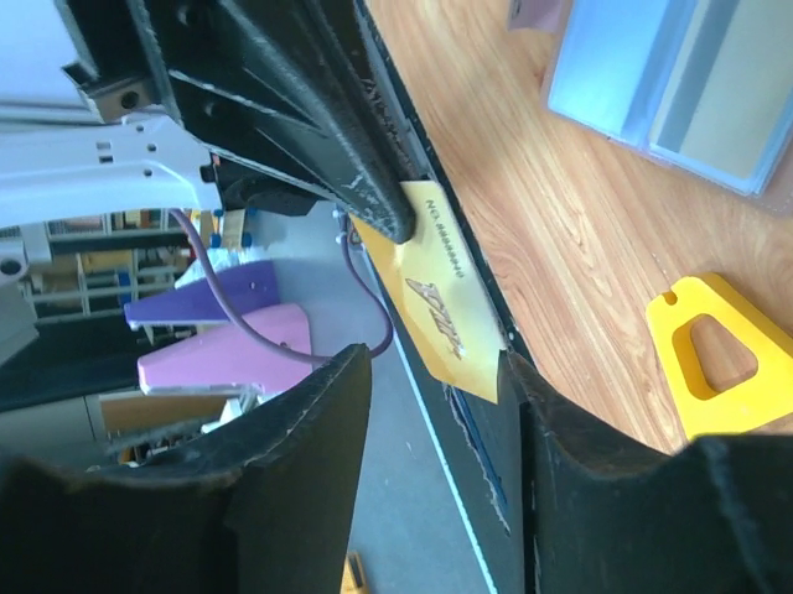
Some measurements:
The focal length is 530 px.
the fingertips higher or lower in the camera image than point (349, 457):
higher
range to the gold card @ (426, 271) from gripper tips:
2.9 centimeters
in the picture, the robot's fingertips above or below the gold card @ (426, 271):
below
